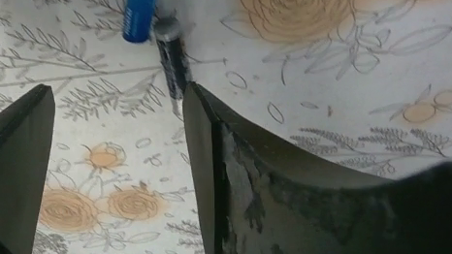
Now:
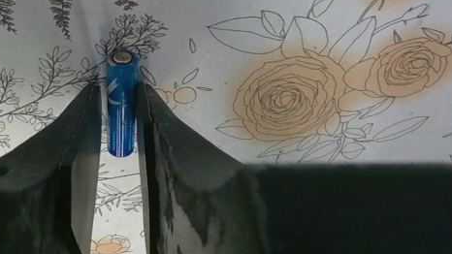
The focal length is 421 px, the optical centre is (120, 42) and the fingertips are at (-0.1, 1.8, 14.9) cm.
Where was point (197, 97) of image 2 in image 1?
out of view
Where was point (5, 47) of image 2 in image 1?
out of view
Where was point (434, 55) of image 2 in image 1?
out of view
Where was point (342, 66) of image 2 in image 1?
out of view
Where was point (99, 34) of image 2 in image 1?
out of view
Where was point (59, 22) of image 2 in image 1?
out of view
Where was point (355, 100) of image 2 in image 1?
out of view
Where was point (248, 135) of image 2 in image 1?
[255, 33]
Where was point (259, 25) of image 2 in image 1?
out of view
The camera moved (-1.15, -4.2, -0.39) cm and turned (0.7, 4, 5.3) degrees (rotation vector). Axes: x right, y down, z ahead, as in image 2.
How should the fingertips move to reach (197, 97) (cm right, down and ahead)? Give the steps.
Same point in image 1: out of view, so can't triangulate
Depth ≈ 15.2 cm
Right of the camera = (x - centre x) * depth / focal length = (197 - 120) * 15.2 / 421 = 2.8 cm
Down from the camera = (y - centre y) * depth / focal length = (97 - 42) * 15.2 / 421 = 2.0 cm
From the fingertips = (right, down, depth) - fingertips = (2.8, 2.0, 15.2) - (-0.1, 1.8, 14.9) = (2.9, 0.2, 0.3) cm
Between the fingers? maybe
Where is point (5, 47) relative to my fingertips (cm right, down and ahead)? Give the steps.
Same point in image 1: out of view, so can't triangulate
Depth ≈ 14.1 cm
Right of the camera = (x - centre x) * depth / focal length = (5 - 120) * 14.1 / 421 = -3.9 cm
Down from the camera = (y - centre y) * depth / focal length = (47 - 42) * 14.1 / 421 = 0.2 cm
From the fingertips = (right, down, depth) - fingertips = (-3.9, 0.2, 14.1) - (-0.1, 1.8, 14.9) = (-3.8, -1.6, -0.8) cm
Between the fingers? maybe
